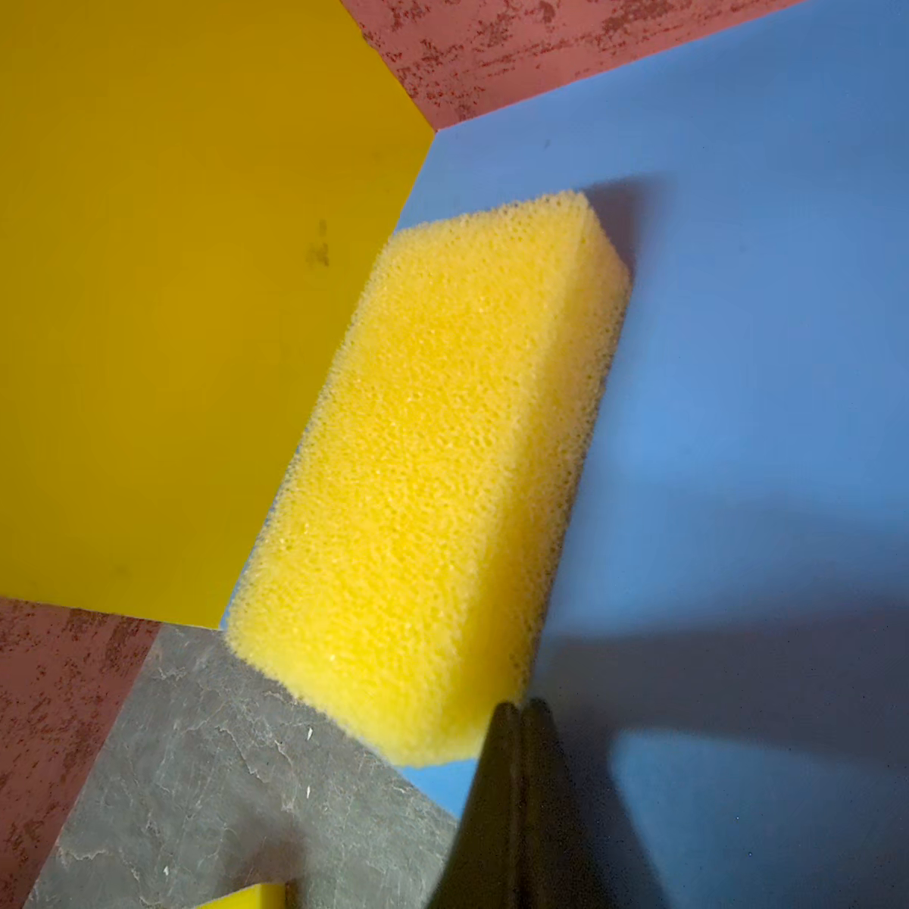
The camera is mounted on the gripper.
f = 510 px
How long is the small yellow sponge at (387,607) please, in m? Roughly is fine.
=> about 0.12 metres
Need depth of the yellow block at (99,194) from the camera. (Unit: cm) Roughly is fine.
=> about 13 centimetres
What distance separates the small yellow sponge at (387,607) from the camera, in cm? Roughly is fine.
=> about 10 centimetres
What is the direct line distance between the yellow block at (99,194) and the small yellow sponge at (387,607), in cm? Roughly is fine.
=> about 13 centimetres
